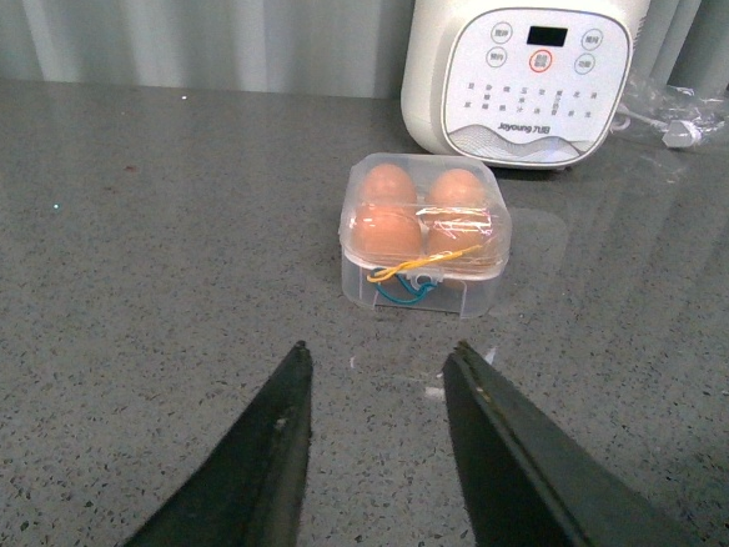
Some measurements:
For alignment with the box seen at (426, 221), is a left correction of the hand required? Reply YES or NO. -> NO
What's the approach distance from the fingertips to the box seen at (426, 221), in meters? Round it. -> approximately 0.19 m
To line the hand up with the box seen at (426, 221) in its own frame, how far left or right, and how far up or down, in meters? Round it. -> 0.05 m to the right / 0.06 m down
